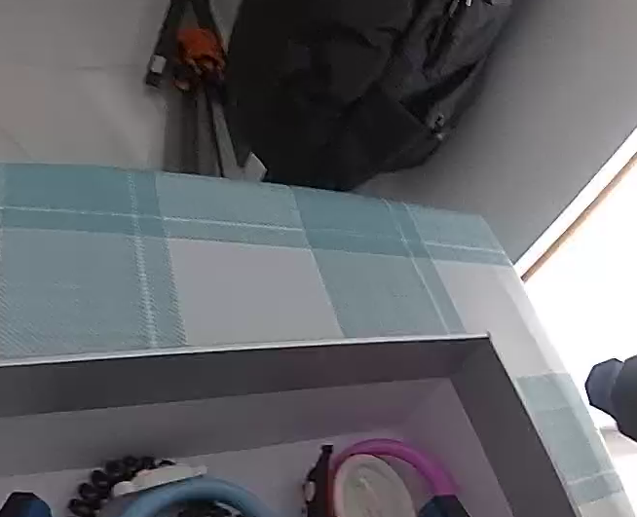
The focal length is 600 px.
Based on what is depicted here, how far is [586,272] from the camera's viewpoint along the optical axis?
0.51 m

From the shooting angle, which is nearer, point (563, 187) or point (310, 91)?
point (563, 187)

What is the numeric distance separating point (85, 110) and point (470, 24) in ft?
2.47

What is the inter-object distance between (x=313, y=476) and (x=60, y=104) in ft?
3.14

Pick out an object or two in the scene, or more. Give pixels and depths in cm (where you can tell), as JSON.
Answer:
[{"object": "pink ring", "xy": [425, 466]}, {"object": "grey open box", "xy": [193, 372], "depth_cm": 14.8}, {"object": "white round badge", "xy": [367, 507], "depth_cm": 18.5}]

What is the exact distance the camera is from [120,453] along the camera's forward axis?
6.44 inches

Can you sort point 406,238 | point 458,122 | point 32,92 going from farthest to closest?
point 32,92, point 458,122, point 406,238

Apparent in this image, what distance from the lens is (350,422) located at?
0.20 meters

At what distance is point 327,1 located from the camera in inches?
18.00

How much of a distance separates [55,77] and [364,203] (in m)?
0.90

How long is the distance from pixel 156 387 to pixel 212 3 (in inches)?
50.84

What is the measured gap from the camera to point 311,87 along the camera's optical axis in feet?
1.65

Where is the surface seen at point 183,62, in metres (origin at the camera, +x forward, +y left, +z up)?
(1.079, 0.242, 0.377)

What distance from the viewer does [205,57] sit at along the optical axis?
108.9cm

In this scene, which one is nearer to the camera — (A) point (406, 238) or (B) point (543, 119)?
(A) point (406, 238)

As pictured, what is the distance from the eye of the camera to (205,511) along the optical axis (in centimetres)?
15.9

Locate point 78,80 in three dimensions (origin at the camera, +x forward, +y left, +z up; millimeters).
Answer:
(1036, 436, 350)

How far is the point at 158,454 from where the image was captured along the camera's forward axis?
173 millimetres
